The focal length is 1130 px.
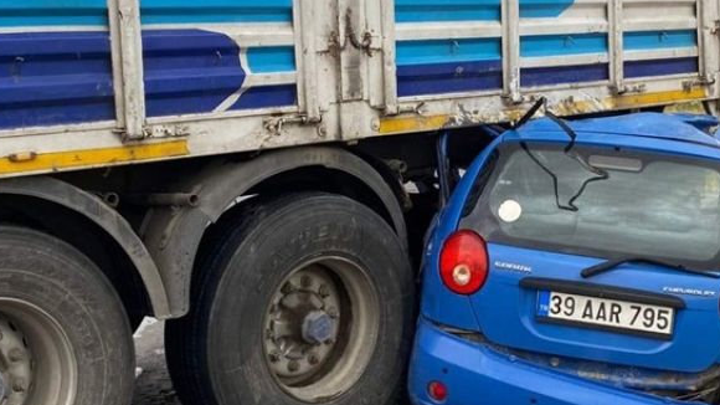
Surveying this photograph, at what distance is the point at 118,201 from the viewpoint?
463 centimetres

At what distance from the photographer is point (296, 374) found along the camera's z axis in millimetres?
5054

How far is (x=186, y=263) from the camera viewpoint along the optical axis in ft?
15.0

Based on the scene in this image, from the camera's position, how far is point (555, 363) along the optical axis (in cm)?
475

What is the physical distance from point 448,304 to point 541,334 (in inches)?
17.0

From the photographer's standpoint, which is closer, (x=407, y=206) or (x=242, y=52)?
(x=242, y=52)

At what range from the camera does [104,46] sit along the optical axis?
4.30 meters

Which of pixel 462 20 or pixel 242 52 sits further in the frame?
pixel 462 20

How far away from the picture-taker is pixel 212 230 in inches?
192

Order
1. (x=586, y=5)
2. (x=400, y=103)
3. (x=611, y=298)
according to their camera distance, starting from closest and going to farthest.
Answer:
(x=611, y=298), (x=400, y=103), (x=586, y=5)

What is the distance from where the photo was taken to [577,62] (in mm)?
6489

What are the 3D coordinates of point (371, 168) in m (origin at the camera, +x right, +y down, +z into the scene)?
(0.06, -0.16, 5.41)

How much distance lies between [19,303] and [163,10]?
4.11 feet

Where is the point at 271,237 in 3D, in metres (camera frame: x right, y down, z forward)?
(-0.37, 0.15, 4.79)

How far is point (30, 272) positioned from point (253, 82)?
4.18ft

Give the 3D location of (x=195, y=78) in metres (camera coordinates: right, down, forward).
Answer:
(-0.66, -0.50, 4.59)

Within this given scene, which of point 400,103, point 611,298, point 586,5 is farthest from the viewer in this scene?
point 586,5

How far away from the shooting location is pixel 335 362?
519 centimetres

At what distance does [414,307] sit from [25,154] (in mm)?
2076

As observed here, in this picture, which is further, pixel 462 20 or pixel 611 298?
pixel 462 20

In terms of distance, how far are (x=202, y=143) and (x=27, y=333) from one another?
1.00 metres

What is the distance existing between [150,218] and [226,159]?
1.35 ft

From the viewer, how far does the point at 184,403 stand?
192 inches
